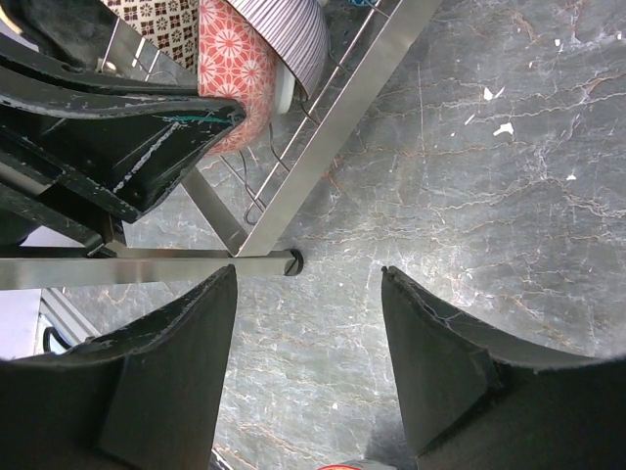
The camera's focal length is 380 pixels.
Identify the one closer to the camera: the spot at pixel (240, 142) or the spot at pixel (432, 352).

spot at pixel (432, 352)

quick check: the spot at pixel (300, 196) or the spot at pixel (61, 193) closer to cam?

spot at pixel (61, 193)

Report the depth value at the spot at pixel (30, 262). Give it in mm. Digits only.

164

